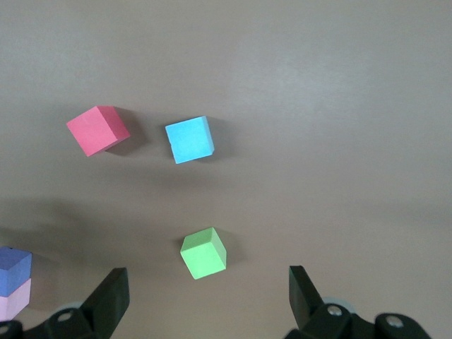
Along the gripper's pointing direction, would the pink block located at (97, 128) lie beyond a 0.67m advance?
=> Nope.
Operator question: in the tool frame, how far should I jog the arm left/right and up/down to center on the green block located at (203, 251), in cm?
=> left by 2.8; down by 11.1
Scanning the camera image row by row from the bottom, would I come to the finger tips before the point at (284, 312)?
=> Nope.
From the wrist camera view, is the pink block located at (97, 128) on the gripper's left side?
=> Yep.
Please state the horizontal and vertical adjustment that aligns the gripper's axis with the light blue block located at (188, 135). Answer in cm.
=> left by 4.6; up by 8.3
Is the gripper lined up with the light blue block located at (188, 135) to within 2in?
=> Nope.
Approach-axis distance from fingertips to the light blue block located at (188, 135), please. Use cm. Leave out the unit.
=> 26.7
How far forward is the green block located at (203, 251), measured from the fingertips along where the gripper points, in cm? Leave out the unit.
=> 28.8
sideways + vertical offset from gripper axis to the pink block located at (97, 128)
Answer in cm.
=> left by 18.6; up by 9.4
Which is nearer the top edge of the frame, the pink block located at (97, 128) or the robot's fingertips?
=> The pink block located at (97, 128).
